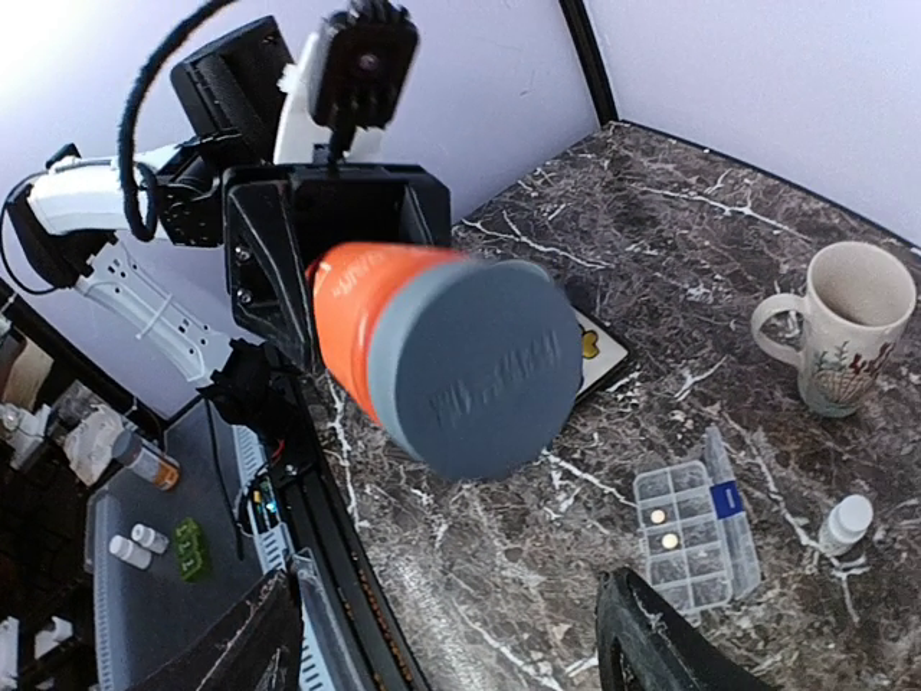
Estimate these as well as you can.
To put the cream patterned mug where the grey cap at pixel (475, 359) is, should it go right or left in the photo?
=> left
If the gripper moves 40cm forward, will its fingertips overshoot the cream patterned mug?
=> yes
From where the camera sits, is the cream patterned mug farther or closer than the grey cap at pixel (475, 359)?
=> farther
